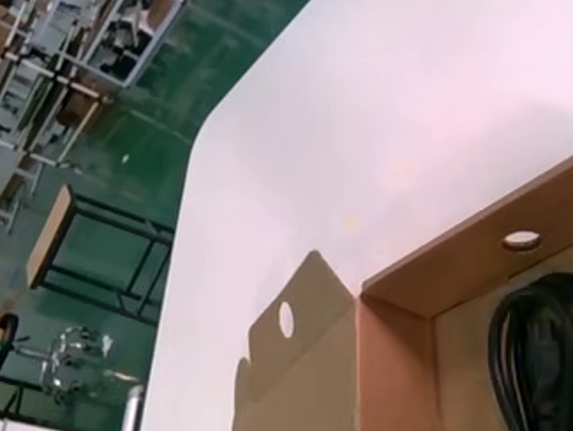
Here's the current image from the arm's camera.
larger camera distance the box wall near (394, 380) or the surface at (6, 400) = the surface at (6, 400)
camera depth of the surface at (124, 36) = 5388 millimeters
sensor-to-surface at (219, 336) distance = 642 millimeters
camera-to-surface at (520, 264) distance = 335 millimeters
camera depth of the surface at (520, 4) = 440 millimeters
farther from lens, the surface at (348, 23) or the surface at (48, 306) = the surface at (48, 306)
